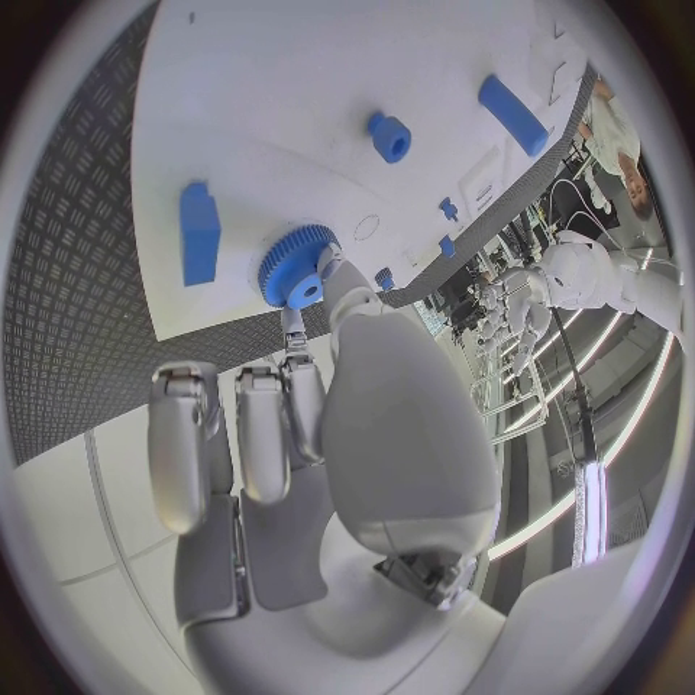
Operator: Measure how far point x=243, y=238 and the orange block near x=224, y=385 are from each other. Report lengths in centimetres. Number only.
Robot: no orange block in view
Operator: Locate a blue block with one point.
Robot: x=200, y=233
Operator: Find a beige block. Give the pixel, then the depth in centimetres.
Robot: not in this picture
